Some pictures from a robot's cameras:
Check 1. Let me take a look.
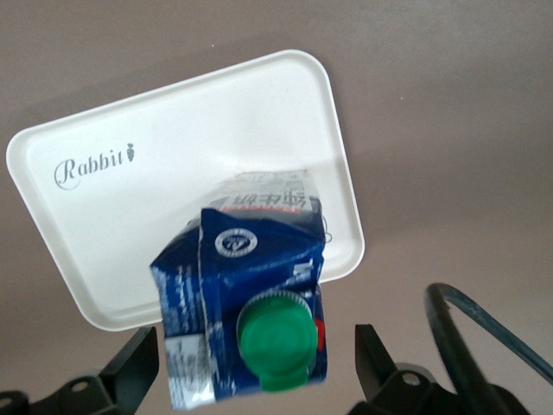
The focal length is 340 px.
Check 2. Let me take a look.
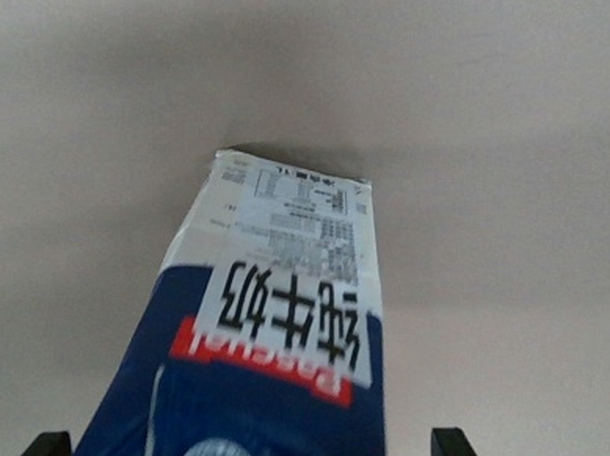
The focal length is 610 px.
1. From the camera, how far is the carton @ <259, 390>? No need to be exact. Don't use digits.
One hundred thirty-four millimetres.
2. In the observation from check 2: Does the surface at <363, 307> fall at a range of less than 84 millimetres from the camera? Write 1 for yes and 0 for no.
0
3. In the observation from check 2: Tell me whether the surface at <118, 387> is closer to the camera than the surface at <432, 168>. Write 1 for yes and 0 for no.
1
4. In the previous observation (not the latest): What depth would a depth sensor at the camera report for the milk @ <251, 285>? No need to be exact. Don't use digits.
One hundred twenty-four millimetres.
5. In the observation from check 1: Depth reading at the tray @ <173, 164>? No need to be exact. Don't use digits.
Three hundred nine millimetres.
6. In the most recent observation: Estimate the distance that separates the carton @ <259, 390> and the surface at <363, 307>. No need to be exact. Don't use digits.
Fifty-one millimetres.
